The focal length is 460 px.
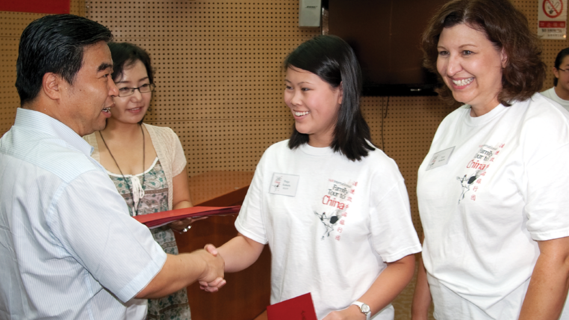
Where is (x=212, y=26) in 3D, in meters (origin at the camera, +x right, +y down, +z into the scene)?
(-0.64, -1.19, 4.13)

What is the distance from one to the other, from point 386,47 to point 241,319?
279 cm

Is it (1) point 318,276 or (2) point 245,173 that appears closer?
(1) point 318,276

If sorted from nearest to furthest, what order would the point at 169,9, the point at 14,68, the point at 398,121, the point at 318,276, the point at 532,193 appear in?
the point at 532,193 < the point at 318,276 < the point at 14,68 < the point at 169,9 < the point at 398,121

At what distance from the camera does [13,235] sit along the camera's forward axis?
48.5 inches

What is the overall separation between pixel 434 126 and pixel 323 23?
168cm

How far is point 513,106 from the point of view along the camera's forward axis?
155 cm

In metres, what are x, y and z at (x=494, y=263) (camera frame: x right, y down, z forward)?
(0.66, 0.33, 1.48)

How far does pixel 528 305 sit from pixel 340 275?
584 millimetres

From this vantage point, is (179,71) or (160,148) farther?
(179,71)

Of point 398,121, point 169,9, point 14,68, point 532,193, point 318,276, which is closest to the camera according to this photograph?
point 532,193

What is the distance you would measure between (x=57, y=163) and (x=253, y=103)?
3.21 m

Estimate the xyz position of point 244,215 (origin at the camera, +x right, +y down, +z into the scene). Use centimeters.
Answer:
(-16, 22, 189)

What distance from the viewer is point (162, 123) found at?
4.10 metres

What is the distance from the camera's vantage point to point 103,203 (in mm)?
1225

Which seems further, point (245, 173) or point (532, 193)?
point (245, 173)

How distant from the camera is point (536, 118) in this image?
1414mm

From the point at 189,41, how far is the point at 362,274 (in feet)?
10.00

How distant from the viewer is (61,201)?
118 centimetres

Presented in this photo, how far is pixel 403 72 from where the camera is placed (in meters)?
4.55

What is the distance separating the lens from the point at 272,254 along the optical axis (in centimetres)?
185

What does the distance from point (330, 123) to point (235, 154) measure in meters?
2.64

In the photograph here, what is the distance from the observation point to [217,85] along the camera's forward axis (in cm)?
421
